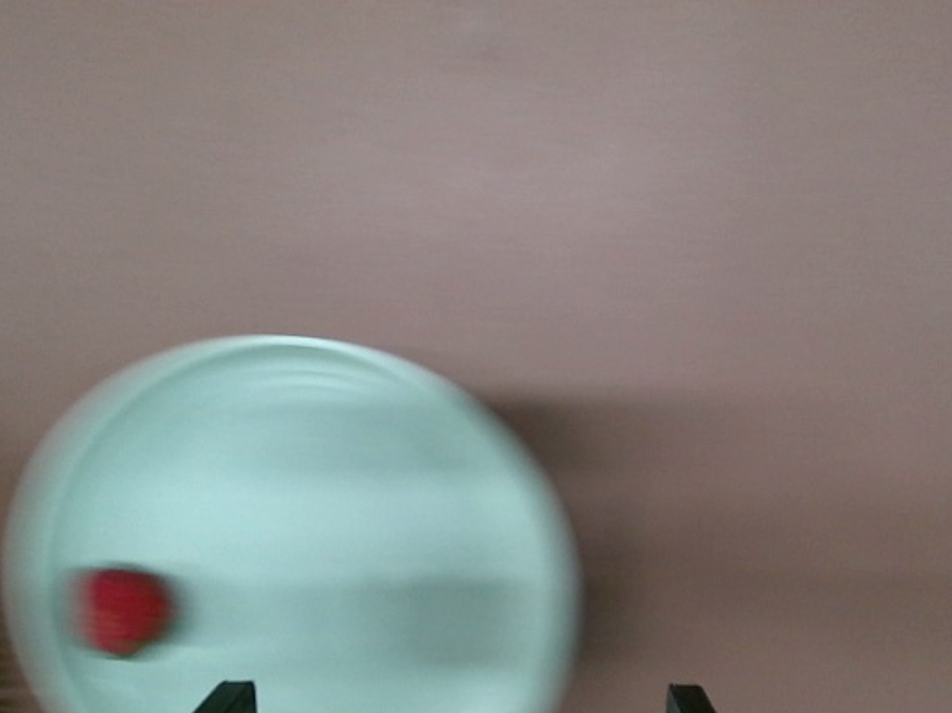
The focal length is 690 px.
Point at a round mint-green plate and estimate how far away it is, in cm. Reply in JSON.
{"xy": [379, 447], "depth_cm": 26.5}
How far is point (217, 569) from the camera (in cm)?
27.4
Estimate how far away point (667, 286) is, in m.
0.258
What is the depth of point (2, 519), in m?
0.273
